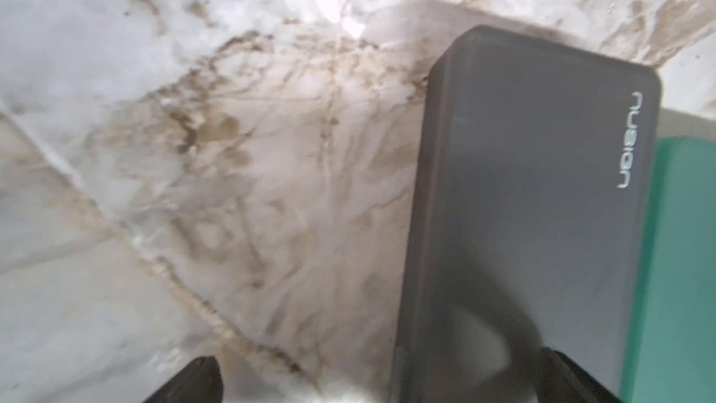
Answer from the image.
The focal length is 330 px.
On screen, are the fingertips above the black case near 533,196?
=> No.
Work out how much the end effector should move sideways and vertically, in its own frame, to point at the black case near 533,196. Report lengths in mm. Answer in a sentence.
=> In the gripper frame, pointing the fingers straight at the black case near 533,196 calls for a shift of 44 mm to the right and 44 mm up.
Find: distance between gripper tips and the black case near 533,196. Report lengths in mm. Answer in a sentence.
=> The separation between the fingertips and the black case near 533,196 measures 65 mm.
